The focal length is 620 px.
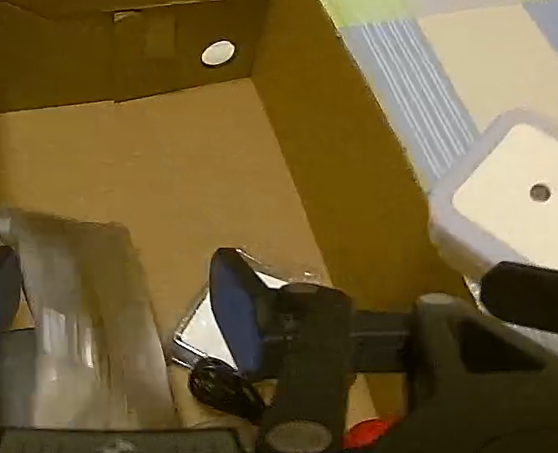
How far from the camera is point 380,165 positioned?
0.316 meters

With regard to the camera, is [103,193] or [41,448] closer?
[41,448]

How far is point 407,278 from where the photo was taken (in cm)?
31.0

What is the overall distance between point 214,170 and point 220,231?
47 millimetres

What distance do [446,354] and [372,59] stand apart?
0.452 metres

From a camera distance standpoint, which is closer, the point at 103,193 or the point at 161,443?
the point at 161,443

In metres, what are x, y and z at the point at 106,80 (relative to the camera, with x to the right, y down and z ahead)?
(-0.117, -0.099, 0.406)

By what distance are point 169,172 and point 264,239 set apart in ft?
0.258

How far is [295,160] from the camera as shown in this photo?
0.418 meters

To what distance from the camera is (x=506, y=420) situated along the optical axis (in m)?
0.070

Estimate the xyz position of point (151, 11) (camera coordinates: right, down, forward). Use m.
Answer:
(-0.077, -0.133, 0.365)

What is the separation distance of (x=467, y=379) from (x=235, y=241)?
0.324m

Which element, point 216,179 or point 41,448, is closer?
point 41,448

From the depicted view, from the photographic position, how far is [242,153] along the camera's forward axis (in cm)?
43.1

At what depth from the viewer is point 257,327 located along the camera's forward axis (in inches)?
3.99

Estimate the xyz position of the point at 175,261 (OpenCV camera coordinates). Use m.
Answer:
(-0.063, 0.022, 0.383)

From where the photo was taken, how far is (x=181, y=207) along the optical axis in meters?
0.403

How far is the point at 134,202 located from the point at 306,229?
0.372 ft

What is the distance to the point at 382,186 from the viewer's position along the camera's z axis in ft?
1.037

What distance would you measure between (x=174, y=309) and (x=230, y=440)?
0.307 m

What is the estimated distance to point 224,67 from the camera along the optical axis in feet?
1.447
